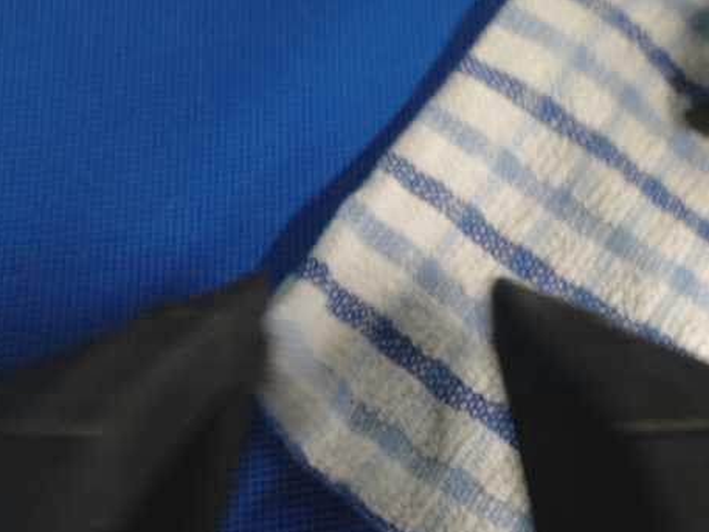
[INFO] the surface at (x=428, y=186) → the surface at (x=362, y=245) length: 1.6 centimetres
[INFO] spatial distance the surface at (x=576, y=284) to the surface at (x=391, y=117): 4.4 centimetres
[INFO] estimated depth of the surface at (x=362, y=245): 16.6 centimetres
